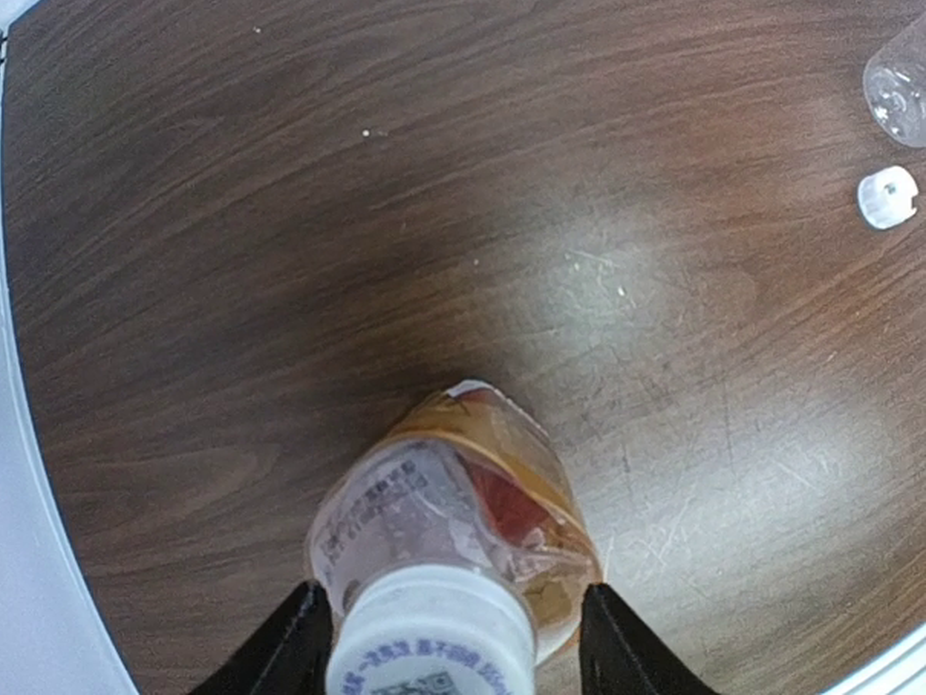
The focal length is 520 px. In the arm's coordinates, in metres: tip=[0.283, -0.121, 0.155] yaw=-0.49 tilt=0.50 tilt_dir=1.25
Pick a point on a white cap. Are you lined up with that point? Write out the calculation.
White cap: pixel (433, 629)
Spot straight below the gripper: (455, 610)
Gap right in the picture ≈ -0.001 m
Gap up in the picture ≈ 0.010 m (as if seen from straight overhead; perspective puts the point's pixel below the landing spot)
Picture right, in the arm's axes = (cos(yaw), sin(yaw)) = (cos(-0.49), sin(-0.49)) = (0.882, -0.471)
Picture up, in the arm's axes = (-sin(yaw), cos(yaw)) = (0.471, 0.882)
Move = gap right × picture right + gap up × picture up = -0.001 × (0.882, -0.471) + 0.010 × (0.471, 0.882) = (0.004, 0.009) m
Target = tip + move = (0.283, -0.121) + (0.004, 0.009) = (0.287, -0.112) m
Length of the move = √(0.004² + 0.009²) = 0.010 m
Lined up (within 0.02 m)? 0.010 < 0.02, so yes
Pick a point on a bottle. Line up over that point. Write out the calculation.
Bottle: pixel (452, 553)
Spot straight below the gripper: (455, 610)
Gap right in the picture ≈ -0.001 m
Gap up in the picture ≈ 0.014 m
Picture right, in the arm's axes = (cos(yaw), sin(yaw)) = (cos(-0.49), sin(-0.49)) = (0.882, -0.471)
Picture up, in the arm's axes = (-sin(yaw), cos(yaw)) = (0.471, 0.882)
Move = gap right × picture right + gap up × picture up = -0.001 × (0.882, -0.471) + 0.014 × (0.471, 0.882) = (0.006, 0.013) m
Target = tip + move = (0.283, -0.121) + (0.006, 0.013) = (0.289, -0.108) m
Length of the move = √(0.006² + 0.013²) = 0.014 m
Lined up before the move (within 0.02 m)? 0.014 < 0.02, so yes
